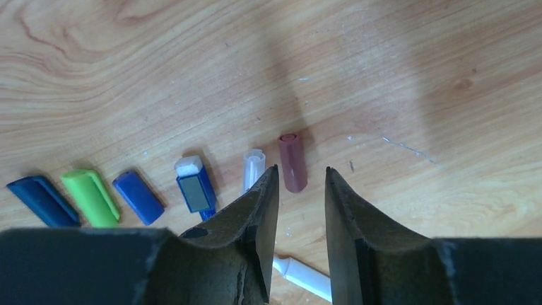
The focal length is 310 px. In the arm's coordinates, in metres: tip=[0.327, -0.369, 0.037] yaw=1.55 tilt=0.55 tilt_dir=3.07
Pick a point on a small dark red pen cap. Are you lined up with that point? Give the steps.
Small dark red pen cap: pixel (290, 142)
Going straight down, the gripper lands at: (301, 161)
Offset right in the picture ~ -0.006 m
Offset up in the picture ~ 0.011 m
Picture right, in the arm's axes = (cos(yaw), sin(yaw)) = (cos(1.55), sin(1.55)) = (0.021, 1.000)
Picture up, in the arm's axes = (-sin(yaw), cos(yaw)) = (-1.000, 0.021)
Move = offset right * picture right + offset up * picture up = -0.006 * (0.021, 1.000) + 0.011 * (-1.000, 0.021) = (-0.011, -0.006) m
New position = tip + move = (0.327, -0.369) + (-0.011, -0.006) = (0.316, -0.375) m
Distance to move = sqrt((-0.011)**2 + (-0.006)**2) = 0.013 m
Lined up (within 0.02 m)? 0.013 < 0.02, so yes
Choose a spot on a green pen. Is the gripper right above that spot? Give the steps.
Green pen: pixel (82, 180)
Going straight down, the gripper lands at: (301, 161)
Offset right in the picture ~ -0.115 m
Offset up in the picture ~ -0.010 m
Picture right, in the arm's axes = (cos(yaw), sin(yaw)) = (cos(1.55), sin(1.55)) = (0.021, 1.000)
Picture up, in the arm's axes = (-sin(yaw), cos(yaw)) = (-1.000, 0.021)
Move = offset right * picture right + offset up * picture up = -0.115 * (0.021, 1.000) + (-0.010) * (-1.000, 0.021) = (0.008, -0.115) m
New position = tip + move = (0.327, -0.369) + (0.008, -0.115) = (0.335, -0.484) m
Distance to move = sqrt(0.008**2 + (-0.115)**2) = 0.115 m
Lined up (within 0.02 m)? 0.115 >= 0.02, so no
